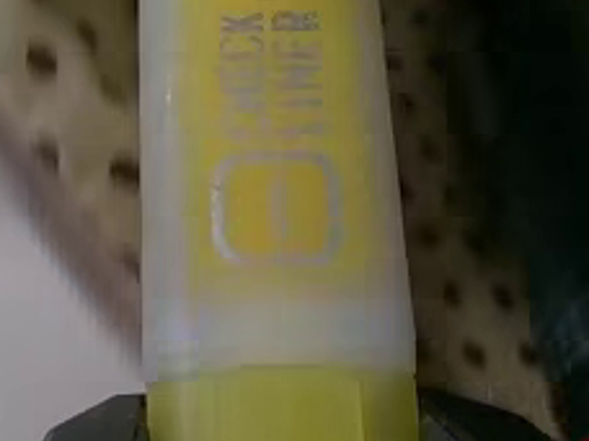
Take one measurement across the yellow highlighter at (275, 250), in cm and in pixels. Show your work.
Actual size ≈ 2.4 cm
Edge pixels: (145, 254), (400, 247)
Apparent size = √((400 − 145)² + (254 − 247)²) = 255 px
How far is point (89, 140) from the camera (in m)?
0.109
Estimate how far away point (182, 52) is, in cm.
9.7
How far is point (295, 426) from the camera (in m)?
0.088
